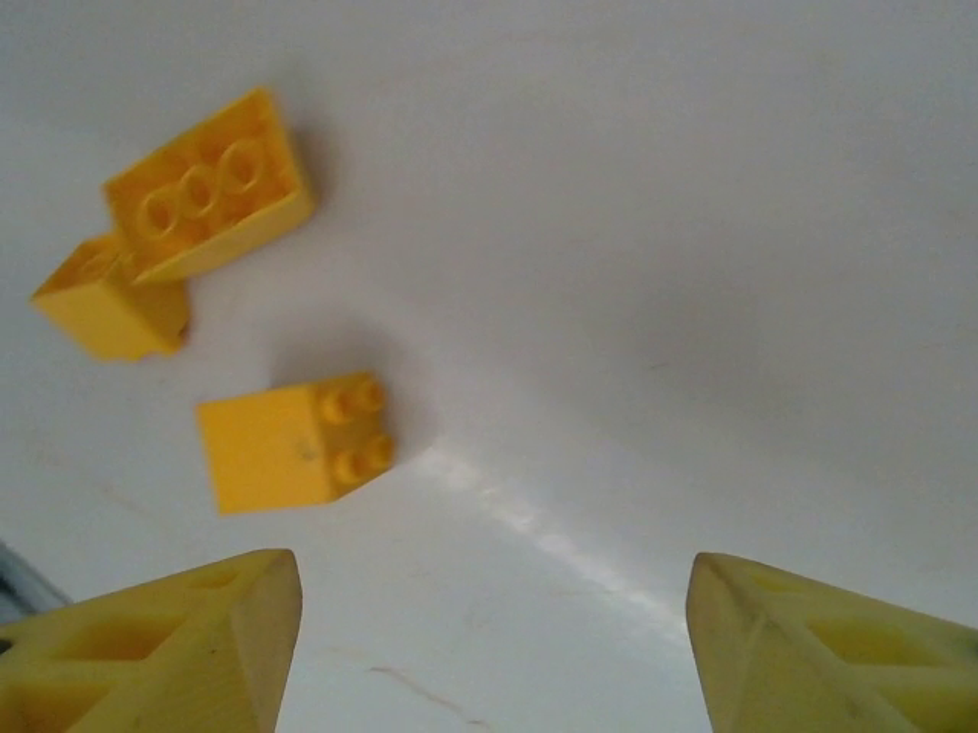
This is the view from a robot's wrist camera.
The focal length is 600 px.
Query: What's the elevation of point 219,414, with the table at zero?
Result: Its height is 3.1 centimeters.
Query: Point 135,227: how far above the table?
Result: It's 2.1 centimeters up.
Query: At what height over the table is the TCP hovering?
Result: The drop is 7.3 centimeters.
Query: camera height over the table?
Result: It's 15.9 centimeters up.
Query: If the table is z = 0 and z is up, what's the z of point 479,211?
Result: Its height is 0.0 centimeters.
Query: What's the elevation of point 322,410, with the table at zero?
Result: It's 2.8 centimeters up.
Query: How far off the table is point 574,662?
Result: Its height is 0.0 centimeters.
